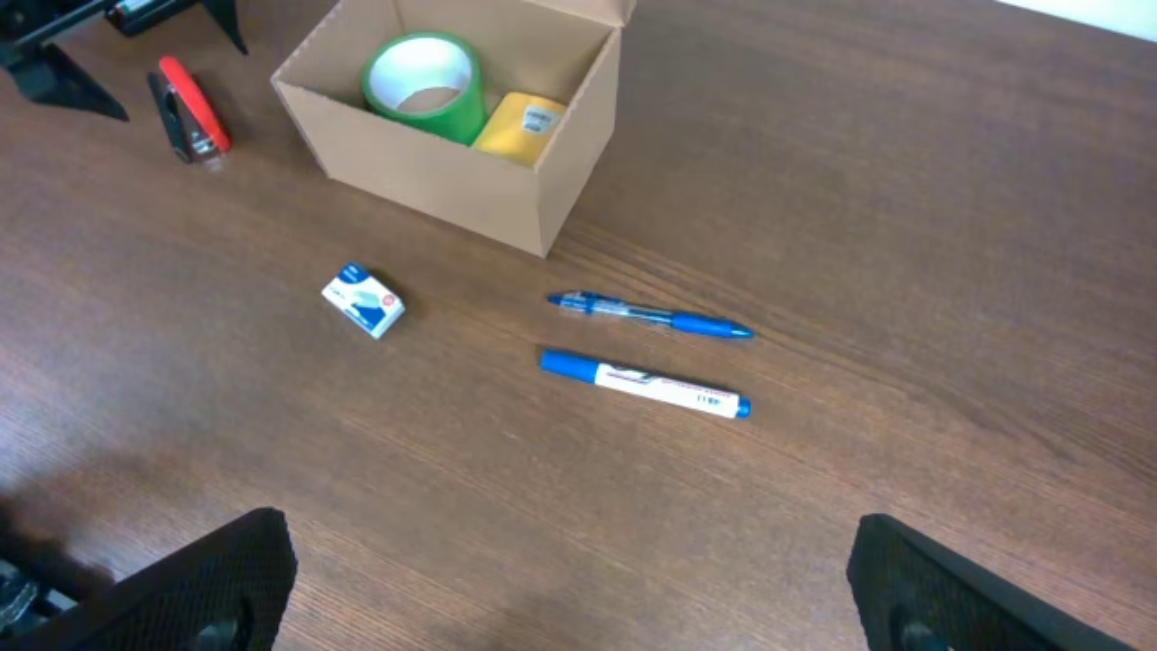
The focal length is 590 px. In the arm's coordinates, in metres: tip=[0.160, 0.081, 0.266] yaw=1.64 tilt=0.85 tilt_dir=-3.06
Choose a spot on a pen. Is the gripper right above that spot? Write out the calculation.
Pen: pixel (713, 400)
Spot straight below the gripper: (578, 573)
Offset right in the picture: about 0.086 m
Offset up in the picture: about 0.104 m
Picture right, in the arm's axes = (cos(yaw), sin(yaw)) = (cos(1.64), sin(1.64)) = (-0.069, 0.998)
Picture up, in the arm's axes = (-sin(yaw), cos(yaw)) = (-0.998, -0.069)
Move = offset right * picture right + offset up * picture up = 0.086 * (-0.069, 0.998) + 0.104 * (-0.998, -0.069) = (-0.110, 0.079) m
Target = tip + move = (0.160, 0.081) + (-0.110, 0.079) = (0.050, 0.160) m
Distance to move = sqrt((-0.110)^2 + 0.079^2) = 0.135 m
Lined up (within 0.02 m)? 0.135 >= 0.02, so no
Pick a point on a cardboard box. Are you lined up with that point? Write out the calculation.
Cardboard box: pixel (545, 42)
Spot straight below the gripper: (578, 573)
Offset right in the picture: about -0.026 m
Offset up in the picture: about 0.357 m
Picture right, in the arm's axes = (cos(yaw), sin(yaw)) = (cos(1.64), sin(1.64)) = (-0.069, 0.998)
Picture up, in the arm's axes = (-sin(yaw), cos(yaw)) = (-0.998, -0.069)
Move = offset right * picture right + offset up * picture up = -0.026 * (-0.069, 0.998) + 0.357 * (-0.998, -0.069) = (-0.354, -0.051) m
Target = tip + move = (0.160, 0.081) + (-0.354, -0.051) = (-0.194, 0.030) m
Distance to move = sqrt((-0.354)^2 + (-0.051)^2) = 0.358 m
Lined up (within 0.02 m)? 0.358 >= 0.02, so no
